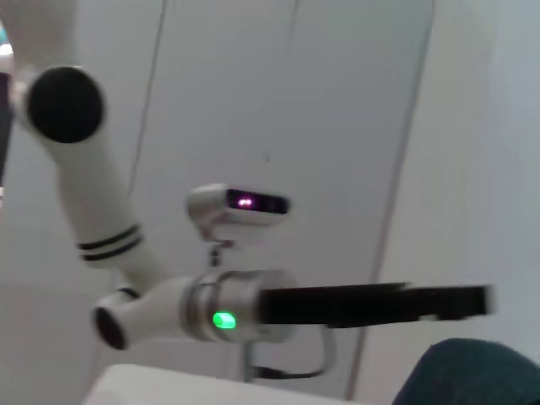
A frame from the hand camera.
Is the spot at pixel (292,191) less than 7.6 feet out from the lens?

Yes.

Tell me how far into the scene the spot at pixel (331,141) sits, measured from the camera.

4.6 feet.

I want to know how far the spot at pixel (175,123) is from the camera.

4.6 feet.

Find the distance between the spot at pixel (348,254) and the camera.

4.6 feet.

Where along the depth axis is the spot at pixel (207,364), counting from the camera?

4.8 feet.

depth from camera for the spot at pixel (240,182)

4.6 feet.

